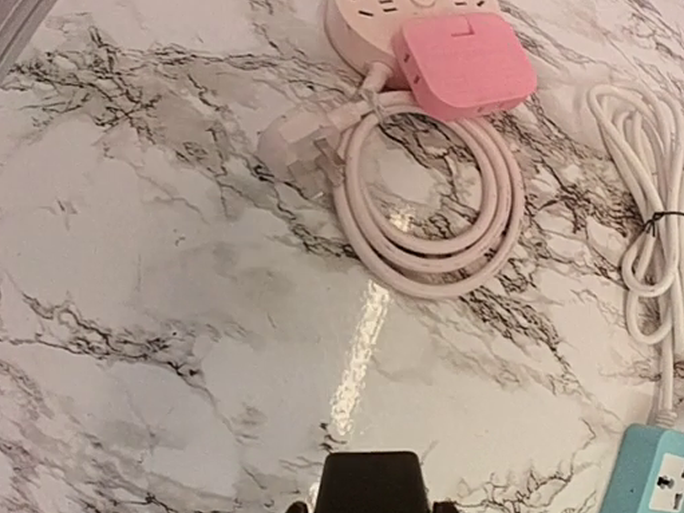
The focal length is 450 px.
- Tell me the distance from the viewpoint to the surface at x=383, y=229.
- 216 millimetres
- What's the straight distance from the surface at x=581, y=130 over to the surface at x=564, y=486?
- 222 millimetres
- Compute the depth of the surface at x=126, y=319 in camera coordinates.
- 197 millimetres
